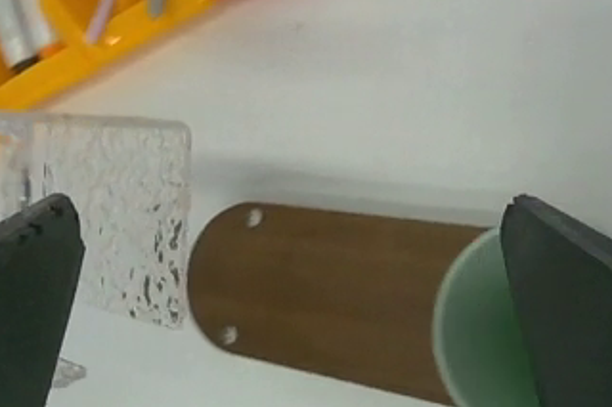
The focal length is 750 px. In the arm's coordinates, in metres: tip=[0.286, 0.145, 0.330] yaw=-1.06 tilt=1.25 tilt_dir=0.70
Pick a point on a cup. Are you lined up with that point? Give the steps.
Cup: at (477, 335)
Spot straight below the gripper: (577, 312)
Offset right in the picture ≈ -0.020 m
Offset up in the picture ≈ -0.017 m
Picture right, in the arm's axes = (cos(yaw), sin(yaw)) = (cos(-1.06), sin(-1.06)) = (0.489, -0.872)
Picture up, in the arm's axes = (-sin(yaw), cos(yaw)) = (0.872, 0.489)
Move = offset right × picture right + offset up × picture up = -0.020 × (0.489, -0.872) + (-0.017) × (0.872, 0.489) = (-0.025, 0.009) m
Target = tip + move = (0.286, 0.145) + (-0.025, 0.009) = (0.261, 0.154) m
Length of the move = √((-0.025)² + 0.009²) = 0.027 m
Lined up (within 0.02 m)? 0.027 ≥ 0.02, so no
